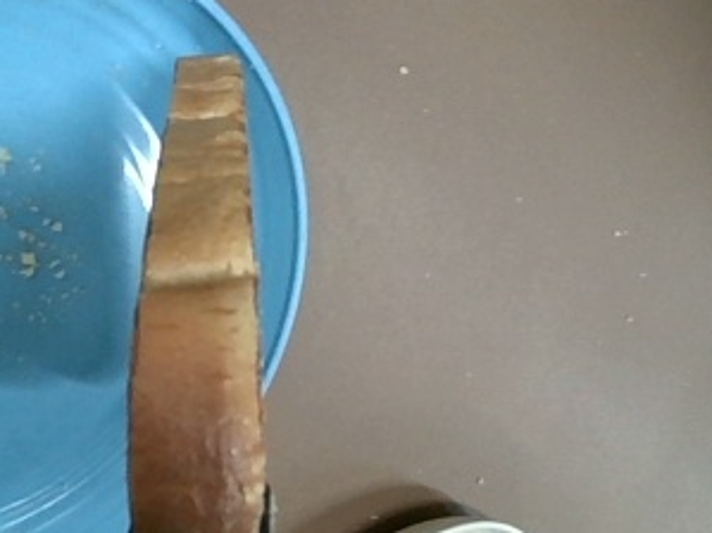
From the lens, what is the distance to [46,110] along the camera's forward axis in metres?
0.235

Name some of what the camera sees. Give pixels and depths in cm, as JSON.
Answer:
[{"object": "slice", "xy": [203, 322], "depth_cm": 12.6}]

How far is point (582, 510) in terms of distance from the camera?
1.761 ft

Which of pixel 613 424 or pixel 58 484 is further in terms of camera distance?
pixel 613 424

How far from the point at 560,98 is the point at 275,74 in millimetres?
149

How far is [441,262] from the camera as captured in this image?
1.237ft

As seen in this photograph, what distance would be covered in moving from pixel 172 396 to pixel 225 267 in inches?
0.83

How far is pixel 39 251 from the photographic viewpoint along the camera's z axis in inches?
9.79

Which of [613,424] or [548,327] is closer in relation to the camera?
[548,327]

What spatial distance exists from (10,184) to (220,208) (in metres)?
0.117

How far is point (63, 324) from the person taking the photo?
262 mm

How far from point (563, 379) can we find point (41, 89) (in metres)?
0.318

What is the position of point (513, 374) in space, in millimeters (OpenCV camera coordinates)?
(71, 49, 442)

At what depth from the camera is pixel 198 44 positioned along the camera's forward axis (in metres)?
0.242

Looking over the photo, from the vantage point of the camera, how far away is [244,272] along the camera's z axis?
0.132m

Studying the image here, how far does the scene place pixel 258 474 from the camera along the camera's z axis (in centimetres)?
12.5

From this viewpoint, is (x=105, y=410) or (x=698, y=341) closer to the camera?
(x=105, y=410)

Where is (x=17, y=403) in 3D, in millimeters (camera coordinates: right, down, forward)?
(-98, 40, 261)
